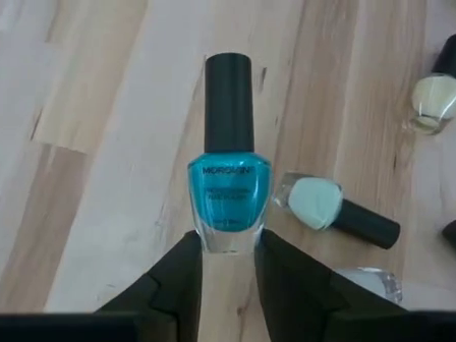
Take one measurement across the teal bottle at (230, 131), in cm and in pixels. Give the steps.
True size ≈ 6.5 cm
Endpoints: (230, 53), (230, 252)
Size in the image = 252 - 53 = 199 px
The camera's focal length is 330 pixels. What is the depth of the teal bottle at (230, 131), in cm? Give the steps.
Distance from the camera = focal length · true size / size in the image = 330 · 6.5 / 199 = 10.8 cm
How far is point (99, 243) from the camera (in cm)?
17.5
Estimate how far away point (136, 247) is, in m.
0.17
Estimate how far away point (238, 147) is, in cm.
10.5
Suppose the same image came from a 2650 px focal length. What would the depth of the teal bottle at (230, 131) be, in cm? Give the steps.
Distance from the camera = focal length · true size / size in the image = 2650 · 6.5 / 199 = 86.6 cm
